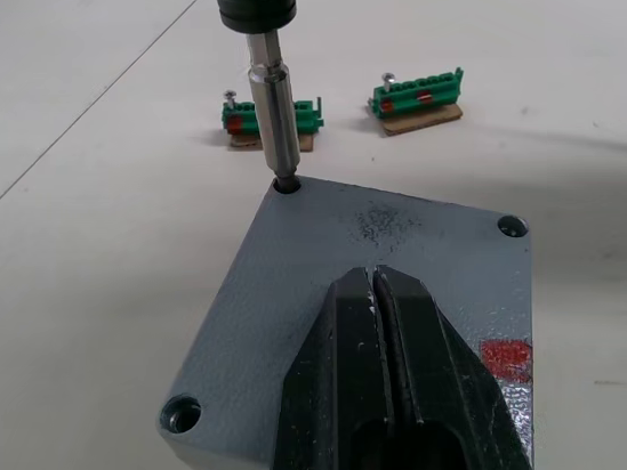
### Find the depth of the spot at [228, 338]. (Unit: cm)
9.9 cm from the camera.

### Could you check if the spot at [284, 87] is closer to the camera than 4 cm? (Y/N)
N

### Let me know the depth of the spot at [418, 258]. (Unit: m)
Close to 0.112 m.

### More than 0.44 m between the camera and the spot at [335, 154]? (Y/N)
N

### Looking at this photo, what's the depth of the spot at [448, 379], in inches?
Roughly 2.5 in.

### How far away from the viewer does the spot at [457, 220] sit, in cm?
The camera is 12.0 cm from the spot at [457, 220].

